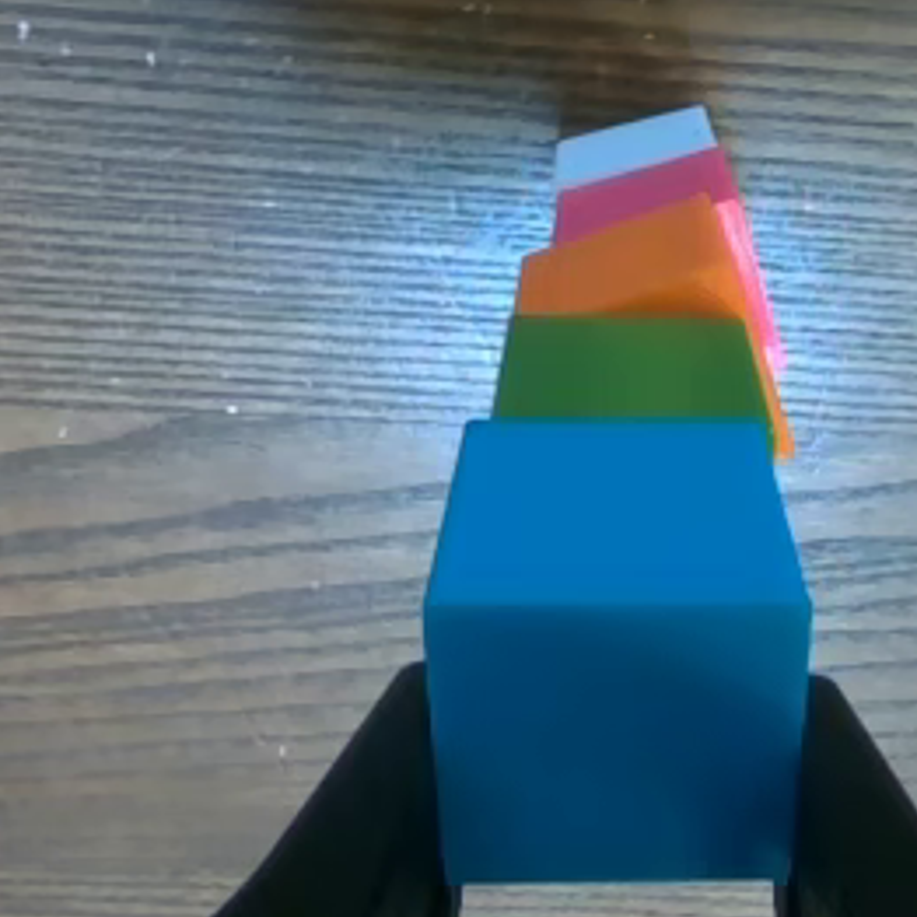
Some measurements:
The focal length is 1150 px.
A rangefinder aimed at the blue cube seen at (614,603) accidentally measured the orange cube seen at (645,267) instead. Is the resulting reading for the blue cube seen at (614,603) too high or too low? too high
Sweeping upward from the bottom border of the picture, would the blue cube seen at (614,603) be reached before the green cube seen at (589,369)? yes
Would a gripper nudging the blue cube seen at (614,603) straight to the image's closest side edge push it right or left? right
